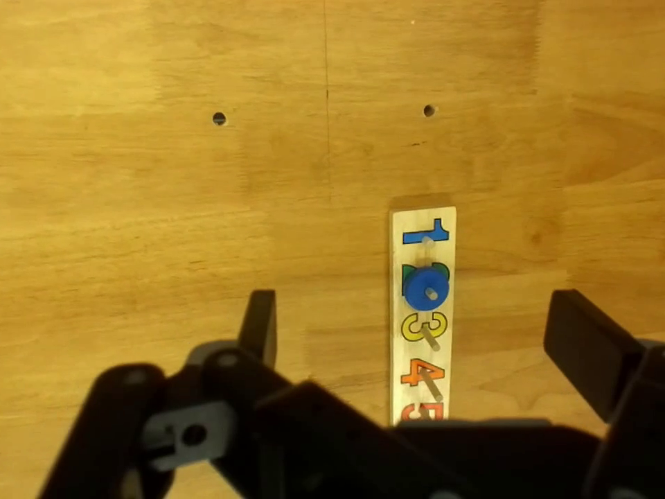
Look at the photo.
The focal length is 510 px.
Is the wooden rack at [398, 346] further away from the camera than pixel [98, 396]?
yes
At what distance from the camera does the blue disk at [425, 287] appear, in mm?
The camera is 425 mm from the blue disk at [425, 287].
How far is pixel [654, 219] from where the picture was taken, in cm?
Somewhere near 46.5 cm.
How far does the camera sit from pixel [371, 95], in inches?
The camera is 15.4 in from pixel [371, 95].
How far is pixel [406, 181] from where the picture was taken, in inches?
Roughly 16.3 in.
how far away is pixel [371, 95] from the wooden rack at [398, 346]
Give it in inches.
~8.4 in
